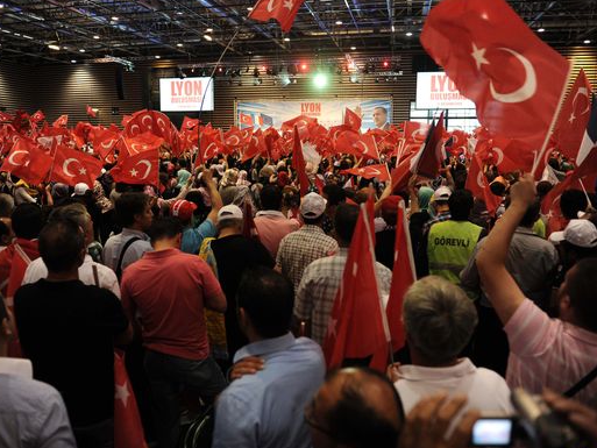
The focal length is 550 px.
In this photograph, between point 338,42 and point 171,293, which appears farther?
point 338,42

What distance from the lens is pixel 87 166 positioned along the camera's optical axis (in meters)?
6.33

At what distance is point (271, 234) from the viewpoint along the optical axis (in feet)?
14.4

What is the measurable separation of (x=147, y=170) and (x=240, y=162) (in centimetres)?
769

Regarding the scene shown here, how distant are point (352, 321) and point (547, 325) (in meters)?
0.70

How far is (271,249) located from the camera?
14.4ft

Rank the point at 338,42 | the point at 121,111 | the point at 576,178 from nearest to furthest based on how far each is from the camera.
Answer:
the point at 576,178 → the point at 338,42 → the point at 121,111

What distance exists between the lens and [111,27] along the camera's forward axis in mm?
21859

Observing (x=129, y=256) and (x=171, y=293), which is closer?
(x=171, y=293)

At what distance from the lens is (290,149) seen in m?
15.1

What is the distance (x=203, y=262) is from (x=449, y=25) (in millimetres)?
1766

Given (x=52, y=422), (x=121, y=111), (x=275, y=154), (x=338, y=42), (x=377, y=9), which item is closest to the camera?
(x=52, y=422)

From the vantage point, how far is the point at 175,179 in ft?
31.1

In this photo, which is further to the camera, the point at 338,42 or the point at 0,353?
the point at 338,42

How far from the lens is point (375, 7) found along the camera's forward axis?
760 inches

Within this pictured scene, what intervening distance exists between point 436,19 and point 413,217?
8.44ft

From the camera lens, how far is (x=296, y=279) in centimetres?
371

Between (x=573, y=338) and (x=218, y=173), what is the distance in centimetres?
792

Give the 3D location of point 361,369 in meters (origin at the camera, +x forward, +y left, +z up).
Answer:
(1.32, -0.15, -0.35)

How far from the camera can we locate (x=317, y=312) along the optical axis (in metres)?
3.00

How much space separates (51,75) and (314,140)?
21.0 meters

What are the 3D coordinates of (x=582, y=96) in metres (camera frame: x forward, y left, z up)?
(5.42, -2.78, 1.25)

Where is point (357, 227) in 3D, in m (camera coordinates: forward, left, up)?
(2.20, -0.24, -0.01)
